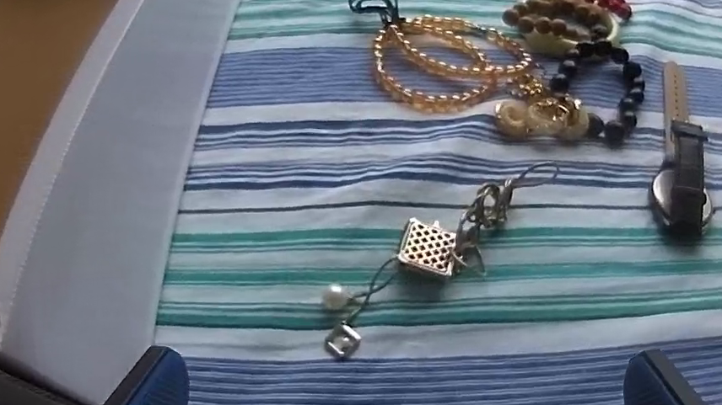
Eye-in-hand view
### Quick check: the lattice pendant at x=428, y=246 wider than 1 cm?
yes

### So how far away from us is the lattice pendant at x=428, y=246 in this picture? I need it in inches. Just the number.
9.2

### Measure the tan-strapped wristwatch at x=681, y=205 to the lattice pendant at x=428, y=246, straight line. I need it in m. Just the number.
0.135

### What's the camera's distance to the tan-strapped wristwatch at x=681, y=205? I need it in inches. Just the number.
9.6

